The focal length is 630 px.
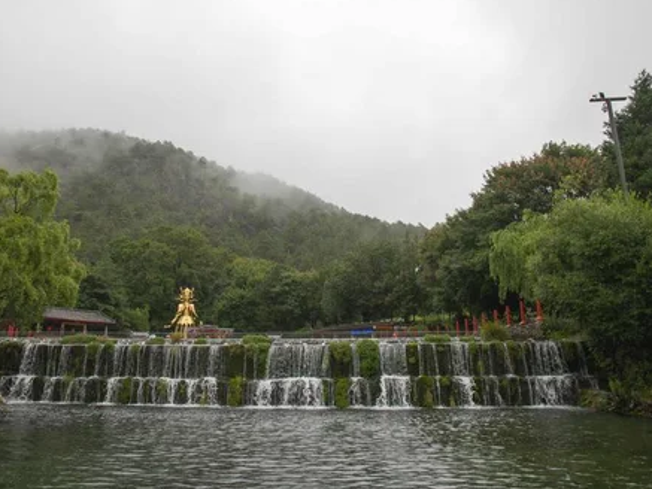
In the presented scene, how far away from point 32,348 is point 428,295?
4411 cm

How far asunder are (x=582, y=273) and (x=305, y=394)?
43.4ft

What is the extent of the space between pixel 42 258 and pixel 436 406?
17.8m

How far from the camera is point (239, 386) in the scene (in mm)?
30582

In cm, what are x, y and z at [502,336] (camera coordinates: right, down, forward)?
(908, 475, 3362)

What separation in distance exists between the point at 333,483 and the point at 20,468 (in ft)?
21.4

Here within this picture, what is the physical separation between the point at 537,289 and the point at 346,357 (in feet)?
31.4

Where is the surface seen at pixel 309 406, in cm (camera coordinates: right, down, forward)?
(-78, 745, 2921)

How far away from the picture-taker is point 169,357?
33.1m

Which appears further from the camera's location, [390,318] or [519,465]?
[390,318]

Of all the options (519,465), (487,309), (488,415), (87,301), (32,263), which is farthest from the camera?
(87,301)

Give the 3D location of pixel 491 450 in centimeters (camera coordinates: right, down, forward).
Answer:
(398, 500, 1572)

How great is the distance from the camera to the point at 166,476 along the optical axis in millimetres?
12372

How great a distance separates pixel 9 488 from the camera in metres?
10.9

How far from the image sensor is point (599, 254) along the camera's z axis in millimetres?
25746

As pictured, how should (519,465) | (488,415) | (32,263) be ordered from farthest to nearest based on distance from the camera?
(488,415), (32,263), (519,465)

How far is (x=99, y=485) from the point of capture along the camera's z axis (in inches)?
447

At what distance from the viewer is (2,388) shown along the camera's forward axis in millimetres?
31763

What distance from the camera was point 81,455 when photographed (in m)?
14.6

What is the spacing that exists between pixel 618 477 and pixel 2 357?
3215 centimetres

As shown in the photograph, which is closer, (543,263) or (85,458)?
(85,458)

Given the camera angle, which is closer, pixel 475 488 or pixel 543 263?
pixel 475 488

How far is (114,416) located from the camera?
78.3ft
